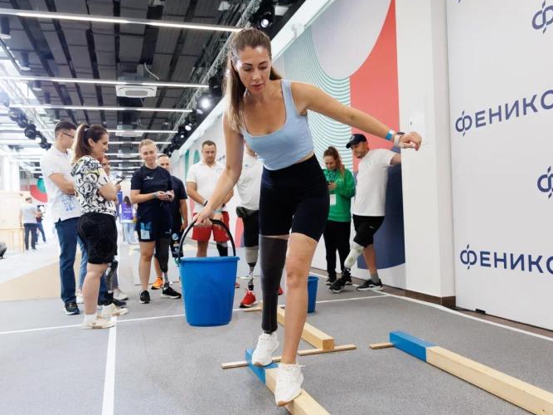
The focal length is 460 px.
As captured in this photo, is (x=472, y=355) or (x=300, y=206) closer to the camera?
(x=300, y=206)

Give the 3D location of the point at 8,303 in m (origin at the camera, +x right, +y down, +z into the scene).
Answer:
(-2.49, 0.89, 4.41)

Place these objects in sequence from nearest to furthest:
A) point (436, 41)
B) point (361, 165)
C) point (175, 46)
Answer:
point (436, 41), point (361, 165), point (175, 46)

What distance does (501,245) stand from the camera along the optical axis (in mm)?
3027

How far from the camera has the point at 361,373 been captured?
6.91 ft

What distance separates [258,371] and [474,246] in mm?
1967

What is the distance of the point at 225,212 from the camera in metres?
4.39

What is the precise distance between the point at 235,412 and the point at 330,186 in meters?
2.88

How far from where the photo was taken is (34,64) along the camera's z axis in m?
10.1

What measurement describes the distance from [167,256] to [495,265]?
2742 mm

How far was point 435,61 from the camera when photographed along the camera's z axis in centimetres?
347

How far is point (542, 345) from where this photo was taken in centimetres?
239

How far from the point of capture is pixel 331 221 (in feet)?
14.7

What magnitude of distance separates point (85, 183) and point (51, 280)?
136 inches

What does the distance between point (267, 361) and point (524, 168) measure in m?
2.00

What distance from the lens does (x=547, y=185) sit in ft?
8.80

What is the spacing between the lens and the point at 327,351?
7.90 ft

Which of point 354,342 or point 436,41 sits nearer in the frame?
point 354,342

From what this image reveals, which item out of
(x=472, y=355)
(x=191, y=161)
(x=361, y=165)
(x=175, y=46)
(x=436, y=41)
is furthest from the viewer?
(x=191, y=161)

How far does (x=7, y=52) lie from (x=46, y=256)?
14.0 ft

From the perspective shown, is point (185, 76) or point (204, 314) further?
point (185, 76)

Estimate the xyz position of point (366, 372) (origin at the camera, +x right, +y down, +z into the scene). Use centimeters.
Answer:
(41, 75, 211)

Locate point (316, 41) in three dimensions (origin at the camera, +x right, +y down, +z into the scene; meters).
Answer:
(0.51, -2.11, 5.91)
